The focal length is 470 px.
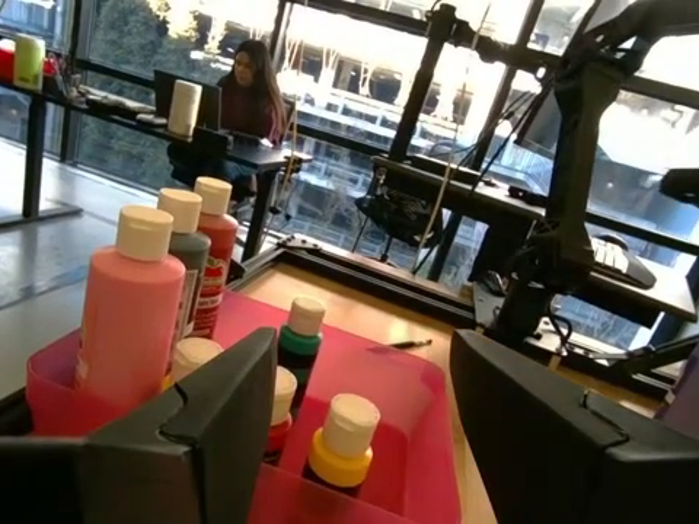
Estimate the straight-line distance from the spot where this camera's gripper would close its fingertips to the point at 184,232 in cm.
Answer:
22.0

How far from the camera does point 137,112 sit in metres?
2.070

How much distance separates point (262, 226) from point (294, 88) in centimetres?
152.0

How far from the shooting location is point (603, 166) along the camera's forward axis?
10.740ft

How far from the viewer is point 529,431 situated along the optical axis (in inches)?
2.92

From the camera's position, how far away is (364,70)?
3296 mm

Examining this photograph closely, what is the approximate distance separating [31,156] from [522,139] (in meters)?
2.523

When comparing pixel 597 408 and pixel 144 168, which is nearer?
pixel 597 408

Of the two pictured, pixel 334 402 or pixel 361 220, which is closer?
pixel 334 402

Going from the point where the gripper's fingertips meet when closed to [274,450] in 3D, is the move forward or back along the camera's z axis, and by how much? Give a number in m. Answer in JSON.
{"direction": "forward", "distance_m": 0.144}

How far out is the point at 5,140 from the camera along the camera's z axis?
11.860ft

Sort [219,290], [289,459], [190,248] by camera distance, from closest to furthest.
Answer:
[190,248]
[289,459]
[219,290]

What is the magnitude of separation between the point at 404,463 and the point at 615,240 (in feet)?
4.266

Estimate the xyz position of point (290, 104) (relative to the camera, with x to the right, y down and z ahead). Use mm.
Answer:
(-412, -1089, 3240)

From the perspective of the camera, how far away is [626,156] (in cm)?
323.5

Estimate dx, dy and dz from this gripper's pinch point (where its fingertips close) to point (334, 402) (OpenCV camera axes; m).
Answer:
(-0.011, 0.054, 0.138)

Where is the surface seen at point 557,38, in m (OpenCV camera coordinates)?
(1.288, -1.393, 3.019)

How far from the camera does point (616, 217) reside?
333.3 cm

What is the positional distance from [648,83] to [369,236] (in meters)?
2.019

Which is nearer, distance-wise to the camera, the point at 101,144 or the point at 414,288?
the point at 414,288

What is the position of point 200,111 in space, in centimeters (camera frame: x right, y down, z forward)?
(-67.7, -68.1, 209.3)

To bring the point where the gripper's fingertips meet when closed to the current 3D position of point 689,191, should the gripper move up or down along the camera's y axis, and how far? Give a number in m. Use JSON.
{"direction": "up", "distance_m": 0.089}

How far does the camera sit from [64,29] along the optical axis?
344.8 cm

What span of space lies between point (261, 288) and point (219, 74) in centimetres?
319.5

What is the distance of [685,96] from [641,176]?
526 mm

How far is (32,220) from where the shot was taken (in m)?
2.569

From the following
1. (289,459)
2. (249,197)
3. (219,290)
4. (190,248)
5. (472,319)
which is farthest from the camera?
(249,197)
